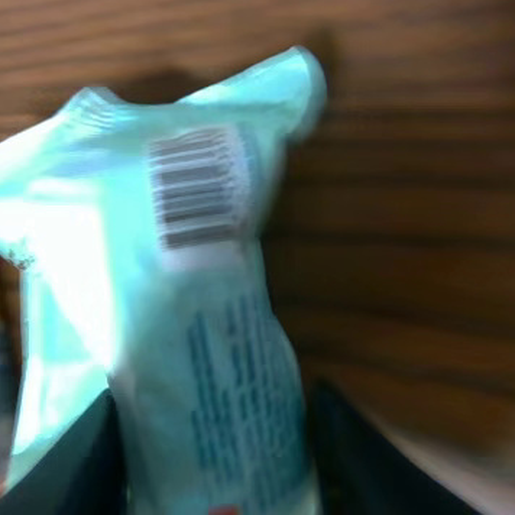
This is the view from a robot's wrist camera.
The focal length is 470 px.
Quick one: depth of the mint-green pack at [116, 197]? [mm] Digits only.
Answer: 79
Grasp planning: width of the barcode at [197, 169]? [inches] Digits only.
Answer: 0.6
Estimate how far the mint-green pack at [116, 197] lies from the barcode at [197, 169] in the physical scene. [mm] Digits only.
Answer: 14
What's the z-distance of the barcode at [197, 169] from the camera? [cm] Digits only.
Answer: 7.9
